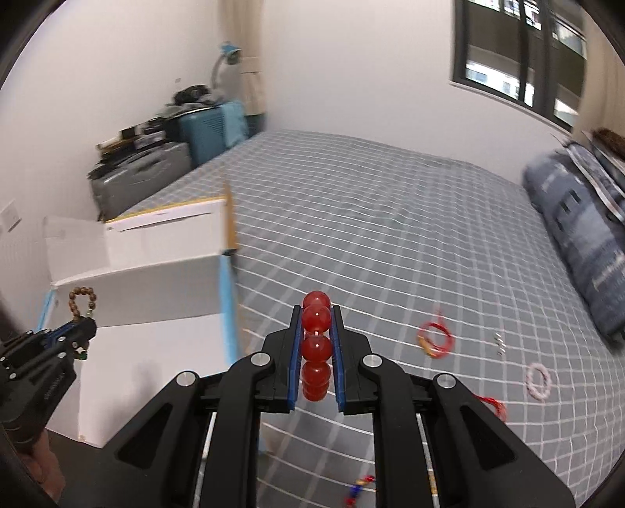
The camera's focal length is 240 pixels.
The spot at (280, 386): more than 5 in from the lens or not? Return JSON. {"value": false}
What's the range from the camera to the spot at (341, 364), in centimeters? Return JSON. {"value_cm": 7.5}
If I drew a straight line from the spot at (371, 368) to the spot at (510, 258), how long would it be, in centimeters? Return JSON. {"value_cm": 68.2}
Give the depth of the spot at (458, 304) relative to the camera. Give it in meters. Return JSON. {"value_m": 0.392}
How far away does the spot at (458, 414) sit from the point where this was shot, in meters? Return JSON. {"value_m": 0.046}
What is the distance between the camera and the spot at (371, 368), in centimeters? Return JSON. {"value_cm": 7.0}
